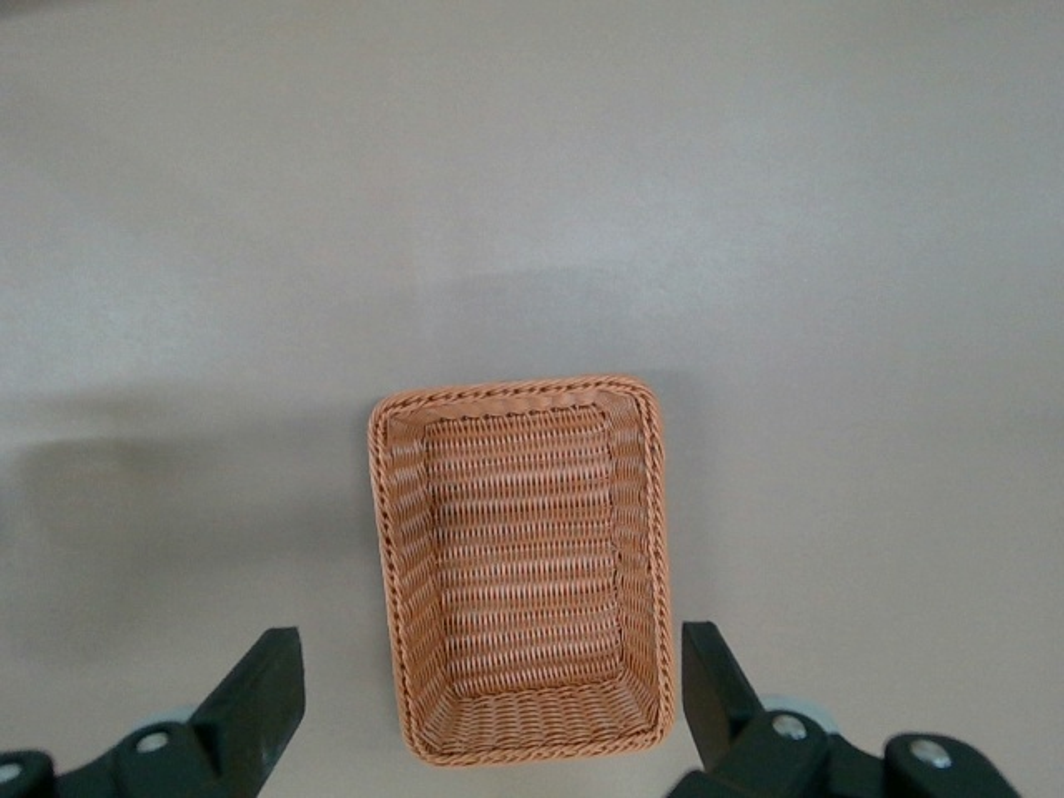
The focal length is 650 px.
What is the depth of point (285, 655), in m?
0.14
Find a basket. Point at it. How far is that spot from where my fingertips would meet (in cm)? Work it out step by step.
Where the fingertips would meet: pixel (493, 635), depth ≈ 16.4 cm
Basket: pixel (519, 497), depth ≈ 59.6 cm
Ahead = object depth − fingertip depth = 59.6 − 16.4 = 43.2 cm
Right of the fingertips ≈ -0.5 cm
Down from the fingertips ≈ 2.9 cm
Total distance = √(ahead² + right² + down²) = √(43.2² + (-0.5)² + 2.9²) = 43.3 cm
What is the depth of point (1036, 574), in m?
0.61
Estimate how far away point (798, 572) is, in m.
0.61
